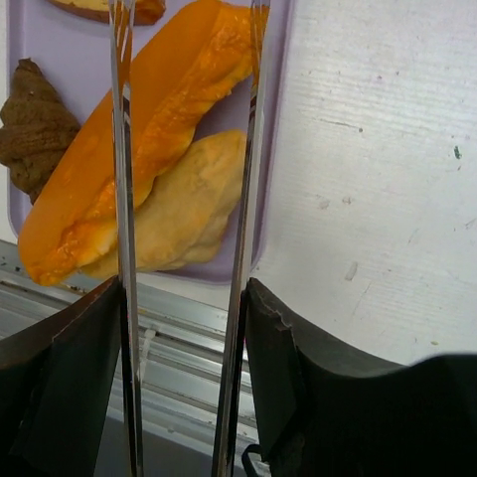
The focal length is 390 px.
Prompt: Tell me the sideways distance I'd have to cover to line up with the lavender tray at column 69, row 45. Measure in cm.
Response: The horizontal offset in the image from the tool tip to the lavender tray at column 69, row 45 is 9.9 cm left.

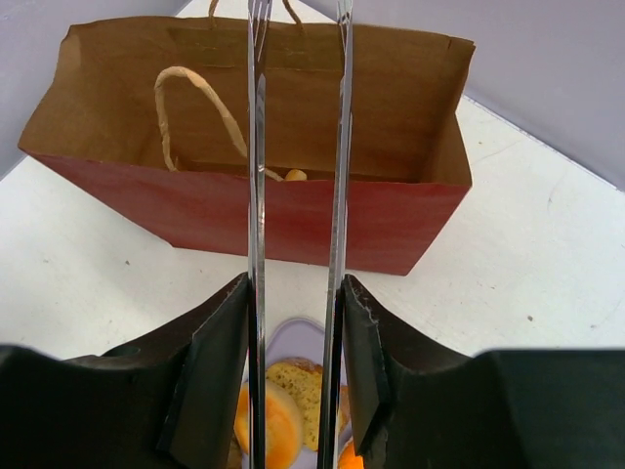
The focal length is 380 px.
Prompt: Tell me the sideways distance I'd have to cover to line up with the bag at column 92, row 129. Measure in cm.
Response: The horizontal offset in the image from the tool tip to the bag at column 92, row 129 is 18.6 cm left.

